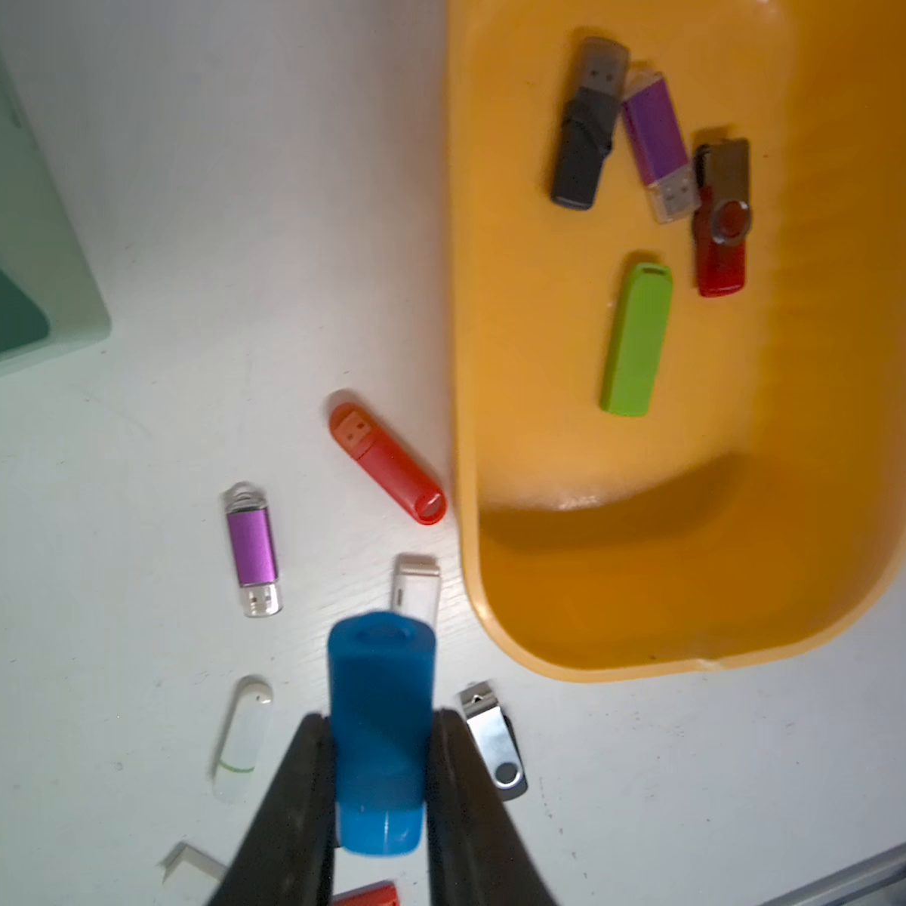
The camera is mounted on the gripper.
**So how far is the white drive near 414,585 from the blue usb flash drive near 378,753?**
roughly 145 millimeters

**Compare the depth of the green drive near 638,338 and the blue usb flash drive near 378,753; which is closer to the camera?**
the blue usb flash drive

**Give me the width of the blue usb flash drive near 378,753, please.**
roughly 16 millimeters

**Give me a length estimate for the blue usb flash drive near 378,753.**
roughly 41 millimeters

**How far apart, point to point, are the red drive near 386,461 and the green drive near 638,338?**
roughly 114 millimeters

